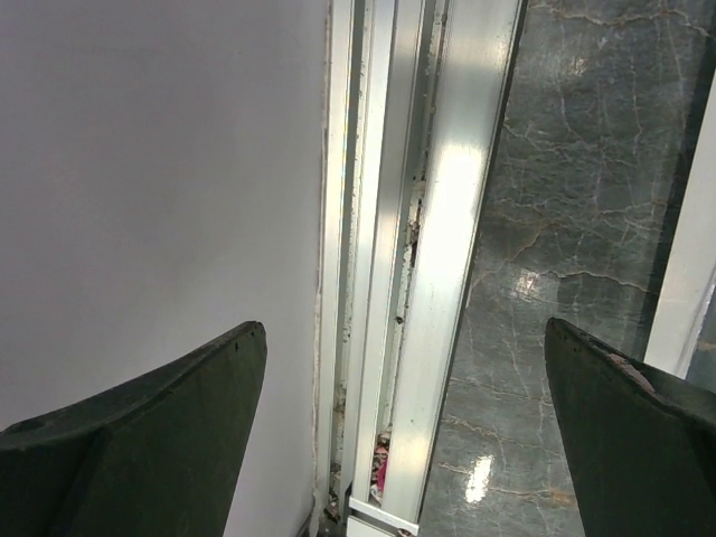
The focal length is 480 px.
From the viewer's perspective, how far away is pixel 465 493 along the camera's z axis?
0.21 m

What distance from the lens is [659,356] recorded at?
14.0cm

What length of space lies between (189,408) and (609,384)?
8.6 centimetres

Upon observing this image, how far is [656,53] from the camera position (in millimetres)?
111

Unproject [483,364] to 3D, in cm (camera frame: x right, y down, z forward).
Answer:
(4.7, 3.5, 17.4)

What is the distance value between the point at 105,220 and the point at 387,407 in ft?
0.51

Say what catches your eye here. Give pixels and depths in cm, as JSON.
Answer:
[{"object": "aluminium rail", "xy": [442, 224], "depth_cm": 16.8}]

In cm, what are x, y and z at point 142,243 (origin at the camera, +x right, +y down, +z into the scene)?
(-6.2, -0.7, 14.6)

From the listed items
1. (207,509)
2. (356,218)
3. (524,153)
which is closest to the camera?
(207,509)

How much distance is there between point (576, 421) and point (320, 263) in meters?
0.16

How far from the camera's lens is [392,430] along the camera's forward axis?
23.7 cm

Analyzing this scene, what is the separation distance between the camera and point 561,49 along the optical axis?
4.75 inches

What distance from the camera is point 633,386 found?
0.284 ft

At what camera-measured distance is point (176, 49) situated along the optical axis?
138 millimetres

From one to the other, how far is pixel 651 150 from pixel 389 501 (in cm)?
22.1

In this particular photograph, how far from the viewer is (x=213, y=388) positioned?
4.39 inches

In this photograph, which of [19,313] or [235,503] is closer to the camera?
[19,313]

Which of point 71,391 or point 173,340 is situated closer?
point 71,391
